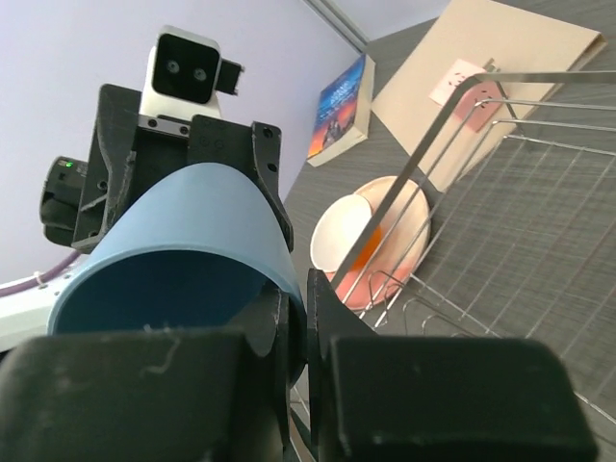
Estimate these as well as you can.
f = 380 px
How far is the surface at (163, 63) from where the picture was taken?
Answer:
9.8 inches
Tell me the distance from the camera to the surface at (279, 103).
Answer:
32.1 inches
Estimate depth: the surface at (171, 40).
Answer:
9.6 inches
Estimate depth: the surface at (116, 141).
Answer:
7.9 inches
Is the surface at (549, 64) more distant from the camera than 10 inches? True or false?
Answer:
true
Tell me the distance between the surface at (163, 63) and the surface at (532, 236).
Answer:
14.4 inches
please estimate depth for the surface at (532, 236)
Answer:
14.8 inches
